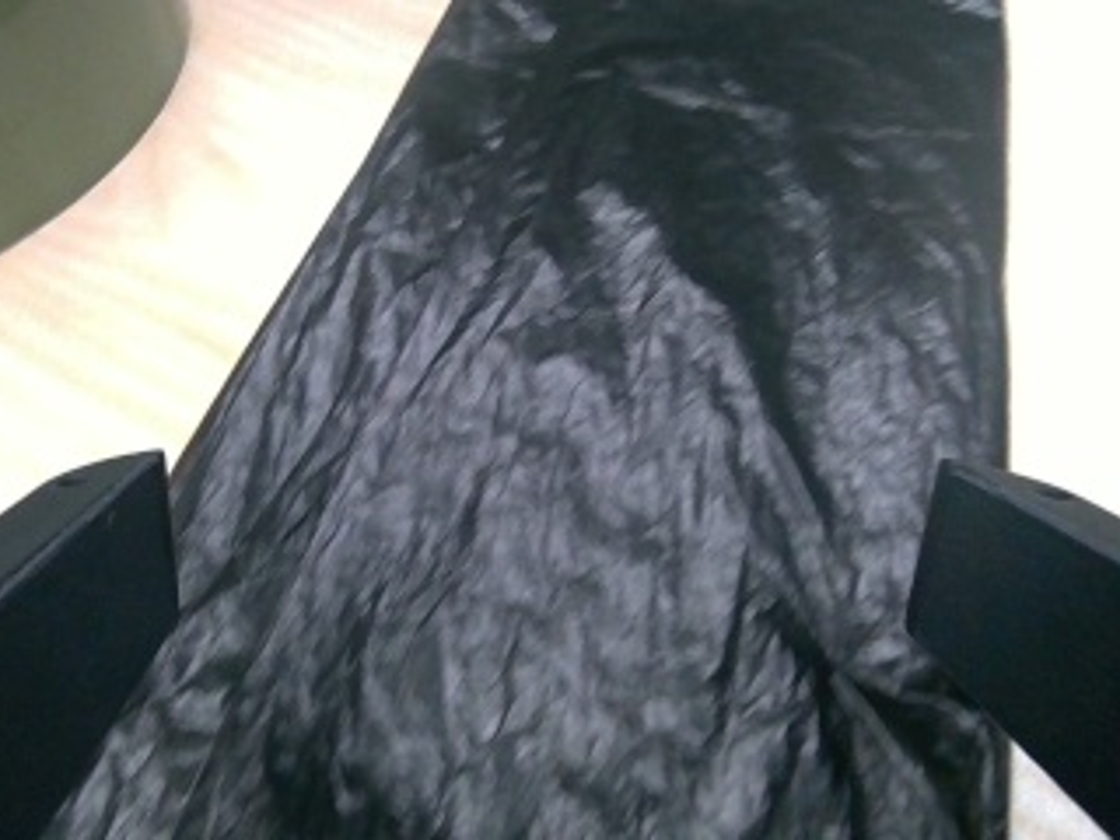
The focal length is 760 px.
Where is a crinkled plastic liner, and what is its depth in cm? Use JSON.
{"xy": [621, 369], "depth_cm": 13.7}
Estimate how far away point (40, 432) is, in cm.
13.3
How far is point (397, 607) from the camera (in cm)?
11.6
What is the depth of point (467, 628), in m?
0.114
